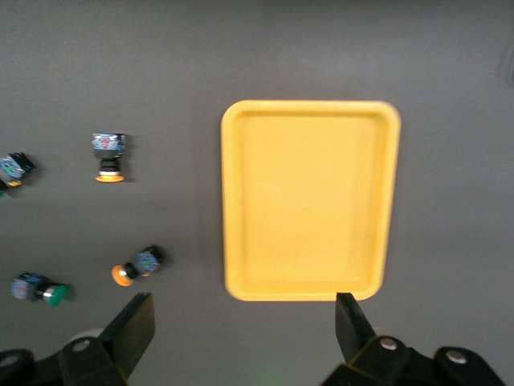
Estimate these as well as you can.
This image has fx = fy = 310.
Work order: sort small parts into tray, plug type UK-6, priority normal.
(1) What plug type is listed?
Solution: UK-6
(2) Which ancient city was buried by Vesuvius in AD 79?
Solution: Pompeii
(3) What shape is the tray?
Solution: The tray is a rectangle with rounded corners.
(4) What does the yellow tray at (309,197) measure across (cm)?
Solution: 27.1
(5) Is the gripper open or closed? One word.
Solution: Open
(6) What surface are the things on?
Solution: A plain grey surface
